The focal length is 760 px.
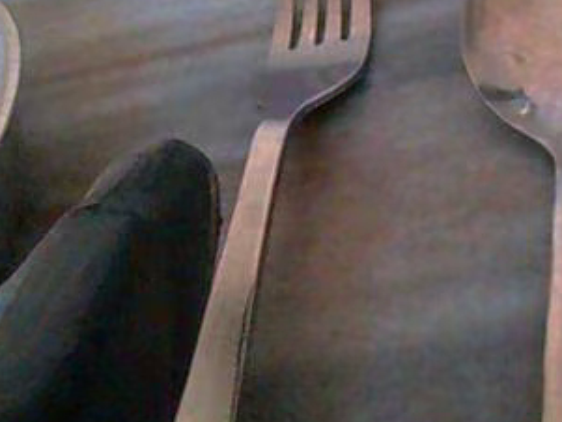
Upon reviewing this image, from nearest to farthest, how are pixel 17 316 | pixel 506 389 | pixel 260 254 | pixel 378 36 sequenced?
1. pixel 17 316
2. pixel 506 389
3. pixel 260 254
4. pixel 378 36

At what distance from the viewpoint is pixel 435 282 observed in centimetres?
10.8

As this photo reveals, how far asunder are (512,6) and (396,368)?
0.065 m

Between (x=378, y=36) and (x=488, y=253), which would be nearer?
(x=488, y=253)

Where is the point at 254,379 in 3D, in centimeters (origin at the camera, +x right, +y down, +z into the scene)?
(-0.3, 2.3, 11.1)

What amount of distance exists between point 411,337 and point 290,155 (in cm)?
4.6

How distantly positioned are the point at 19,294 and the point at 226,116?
0.085 metres

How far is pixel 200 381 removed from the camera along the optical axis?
0.103 meters

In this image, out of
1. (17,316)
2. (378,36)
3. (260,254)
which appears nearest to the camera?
(17,316)

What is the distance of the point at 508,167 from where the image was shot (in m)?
0.116

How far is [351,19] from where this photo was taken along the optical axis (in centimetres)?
15.1

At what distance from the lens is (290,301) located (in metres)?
0.117

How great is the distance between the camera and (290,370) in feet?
0.358

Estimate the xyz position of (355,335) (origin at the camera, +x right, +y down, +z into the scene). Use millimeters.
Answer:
(11, 17, 108)

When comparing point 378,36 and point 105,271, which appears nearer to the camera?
point 105,271

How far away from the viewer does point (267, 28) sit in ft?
0.540

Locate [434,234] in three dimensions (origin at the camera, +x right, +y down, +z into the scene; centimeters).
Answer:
(2.3, 0.3, 11.3)

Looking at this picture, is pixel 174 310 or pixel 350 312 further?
pixel 350 312

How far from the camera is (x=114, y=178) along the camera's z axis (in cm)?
8.8

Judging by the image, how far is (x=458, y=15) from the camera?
14.3cm

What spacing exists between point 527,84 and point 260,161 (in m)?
0.046

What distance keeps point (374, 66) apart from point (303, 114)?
1.9 centimetres

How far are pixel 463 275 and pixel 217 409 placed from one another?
38 mm
